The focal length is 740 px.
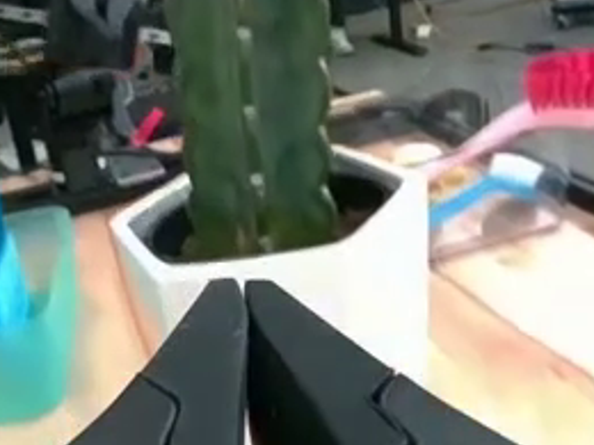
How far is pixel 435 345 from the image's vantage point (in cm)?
46.3

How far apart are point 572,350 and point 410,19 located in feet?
16.027

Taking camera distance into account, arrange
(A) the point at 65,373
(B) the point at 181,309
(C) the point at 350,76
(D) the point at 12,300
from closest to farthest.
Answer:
(B) the point at 181,309 < (A) the point at 65,373 < (D) the point at 12,300 < (C) the point at 350,76

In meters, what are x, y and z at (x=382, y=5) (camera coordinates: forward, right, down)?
(5.051, 0.555, -1.453)

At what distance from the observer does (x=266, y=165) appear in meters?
0.302

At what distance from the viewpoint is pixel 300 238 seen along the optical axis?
1.044 ft

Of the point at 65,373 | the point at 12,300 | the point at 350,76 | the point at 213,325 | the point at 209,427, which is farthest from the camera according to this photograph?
the point at 350,76

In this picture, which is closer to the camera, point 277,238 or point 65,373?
point 277,238

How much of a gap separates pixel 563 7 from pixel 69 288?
15.842 ft

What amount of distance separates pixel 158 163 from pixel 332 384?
28.09 inches

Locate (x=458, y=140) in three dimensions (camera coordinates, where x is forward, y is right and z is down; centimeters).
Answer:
(75.7, 15.4, -8.1)

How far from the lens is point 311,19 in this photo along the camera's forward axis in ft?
0.954

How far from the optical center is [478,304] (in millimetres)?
500

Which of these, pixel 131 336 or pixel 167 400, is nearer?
pixel 167 400

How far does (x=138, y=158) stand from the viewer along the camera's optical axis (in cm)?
77.5

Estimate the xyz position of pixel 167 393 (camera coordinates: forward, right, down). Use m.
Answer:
(0.070, -0.012, 0.016)

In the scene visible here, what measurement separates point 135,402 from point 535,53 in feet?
14.431

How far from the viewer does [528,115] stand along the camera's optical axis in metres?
0.515

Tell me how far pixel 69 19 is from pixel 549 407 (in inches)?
15.93

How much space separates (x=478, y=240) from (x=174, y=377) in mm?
526

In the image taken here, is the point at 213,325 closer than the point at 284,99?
Yes

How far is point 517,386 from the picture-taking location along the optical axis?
422 millimetres

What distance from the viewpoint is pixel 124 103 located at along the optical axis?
0.754 m
